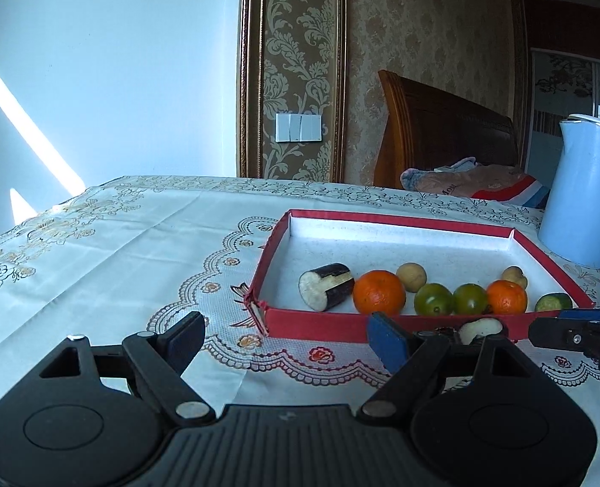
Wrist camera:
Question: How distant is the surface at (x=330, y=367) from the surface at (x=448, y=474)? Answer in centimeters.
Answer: 17.1 centimeters

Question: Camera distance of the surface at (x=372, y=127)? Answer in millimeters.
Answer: 1242 millimeters

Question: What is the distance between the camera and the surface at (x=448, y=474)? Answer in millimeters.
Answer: 39 millimeters

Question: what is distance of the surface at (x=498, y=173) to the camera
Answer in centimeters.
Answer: 148.6 centimeters

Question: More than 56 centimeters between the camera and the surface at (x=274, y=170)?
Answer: Yes

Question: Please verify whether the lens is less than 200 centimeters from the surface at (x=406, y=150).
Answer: Yes

